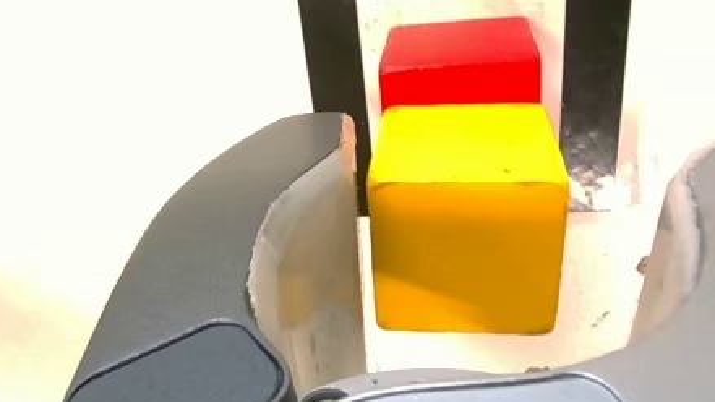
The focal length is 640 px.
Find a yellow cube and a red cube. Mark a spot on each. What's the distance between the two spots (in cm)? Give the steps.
Yellow cube: at (469, 179), depth ~ 12.5 cm
Red cube: at (483, 60), depth ~ 15.7 cm
Gap in the image plane ~ 3.1 cm
Depth gap = 15.7 - 12.5 = 3.2 cm
Straight-line distance = sqrt(gap in the image plane**2 + depth gap**2) = sqrt(3.1**2 + 3.2**2) = 4.5 cm
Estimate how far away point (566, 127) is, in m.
0.200
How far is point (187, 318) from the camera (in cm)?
7.5
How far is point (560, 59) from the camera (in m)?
0.190
